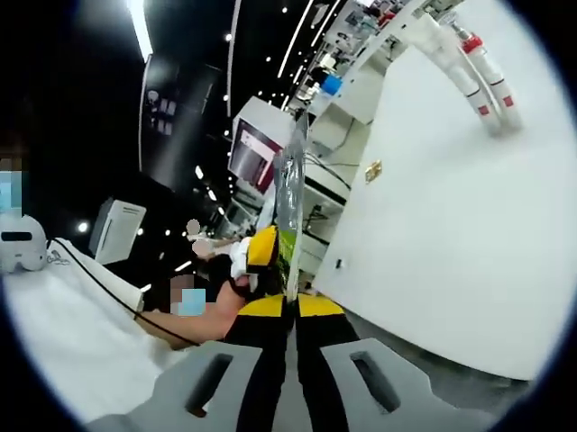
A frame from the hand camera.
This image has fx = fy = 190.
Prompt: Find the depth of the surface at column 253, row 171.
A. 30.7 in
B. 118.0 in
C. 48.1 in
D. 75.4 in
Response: A

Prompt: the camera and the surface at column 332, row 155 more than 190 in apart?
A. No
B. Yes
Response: A

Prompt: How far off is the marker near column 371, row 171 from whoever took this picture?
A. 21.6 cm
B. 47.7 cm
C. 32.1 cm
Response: B

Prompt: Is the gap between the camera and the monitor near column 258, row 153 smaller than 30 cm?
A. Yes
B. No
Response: B

